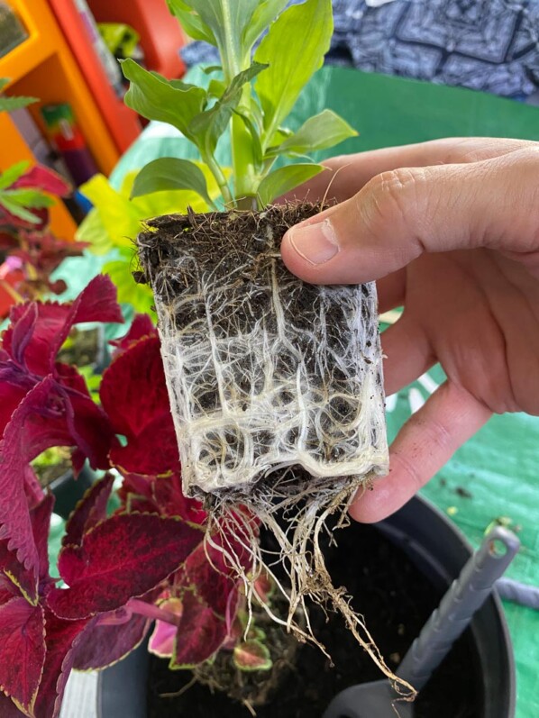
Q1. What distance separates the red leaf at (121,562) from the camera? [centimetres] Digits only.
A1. 25.9

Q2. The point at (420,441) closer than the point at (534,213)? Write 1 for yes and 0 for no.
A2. 0

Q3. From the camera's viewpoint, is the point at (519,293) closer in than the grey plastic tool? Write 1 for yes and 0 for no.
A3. 0

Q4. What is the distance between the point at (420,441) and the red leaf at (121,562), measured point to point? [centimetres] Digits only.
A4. 19.1

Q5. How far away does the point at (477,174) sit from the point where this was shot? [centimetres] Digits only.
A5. 26.2

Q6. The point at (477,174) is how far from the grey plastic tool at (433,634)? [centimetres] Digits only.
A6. 18.9

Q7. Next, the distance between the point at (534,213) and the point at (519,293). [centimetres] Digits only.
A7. 11.0

